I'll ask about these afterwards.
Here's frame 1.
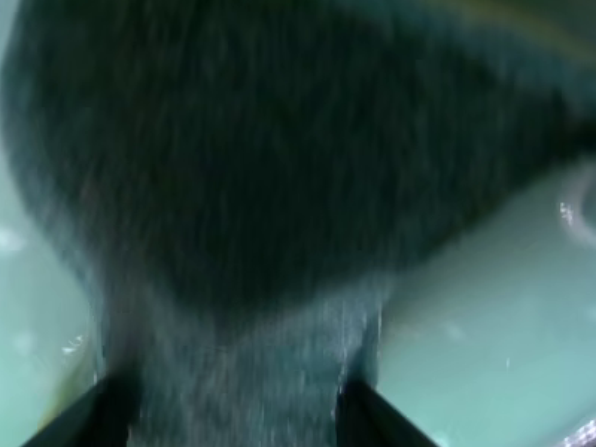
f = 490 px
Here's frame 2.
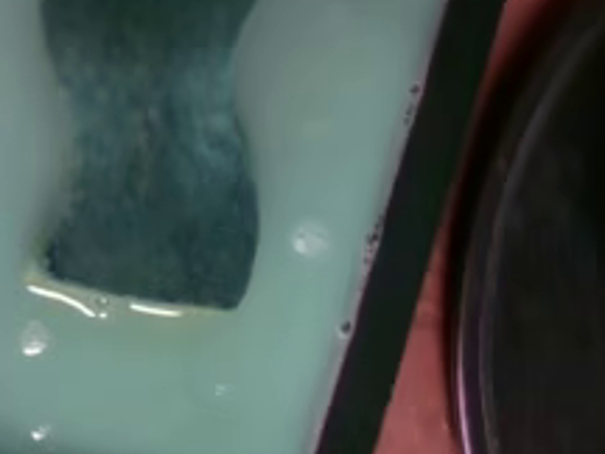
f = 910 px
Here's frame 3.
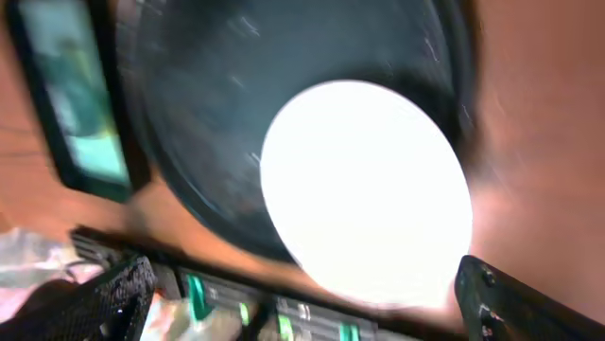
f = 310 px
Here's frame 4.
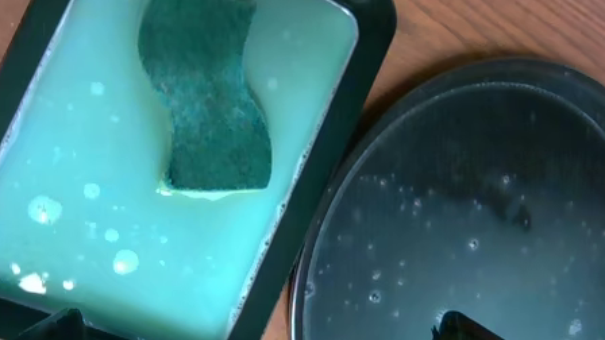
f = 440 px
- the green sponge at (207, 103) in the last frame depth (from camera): 24.8 cm
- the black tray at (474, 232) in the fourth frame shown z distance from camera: 35.6 cm
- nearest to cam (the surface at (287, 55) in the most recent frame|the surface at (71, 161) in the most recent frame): The surface at (71, 161) in the most recent frame
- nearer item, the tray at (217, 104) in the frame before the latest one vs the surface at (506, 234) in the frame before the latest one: The surface at (506, 234) in the frame before the latest one
